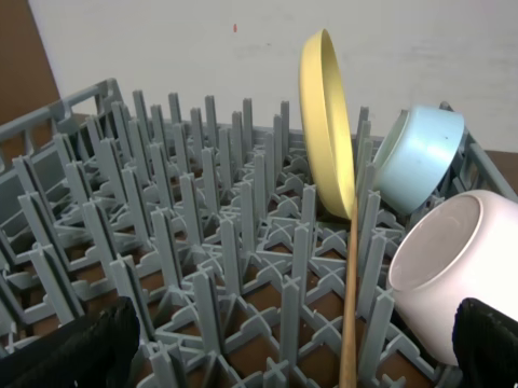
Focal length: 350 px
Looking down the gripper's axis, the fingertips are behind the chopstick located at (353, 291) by 13 cm.
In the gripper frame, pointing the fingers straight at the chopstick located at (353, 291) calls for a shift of 5 cm right and 11 cm down.
